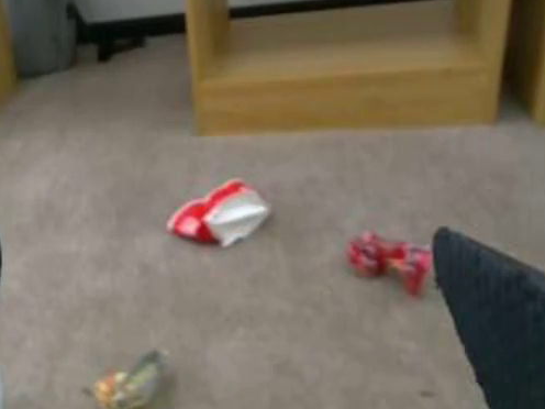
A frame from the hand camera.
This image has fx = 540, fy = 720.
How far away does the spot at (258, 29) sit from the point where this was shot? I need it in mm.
The camera is 1368 mm from the spot at (258, 29).
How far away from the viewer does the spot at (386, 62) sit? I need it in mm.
The spot at (386, 62) sits about 1123 mm away.
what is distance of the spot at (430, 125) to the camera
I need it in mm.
Maybe 1107 mm.
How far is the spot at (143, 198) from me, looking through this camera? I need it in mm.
980 mm or so.
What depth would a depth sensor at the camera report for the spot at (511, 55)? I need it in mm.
Approximately 1190 mm.
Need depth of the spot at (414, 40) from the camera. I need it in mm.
It's about 1205 mm away.
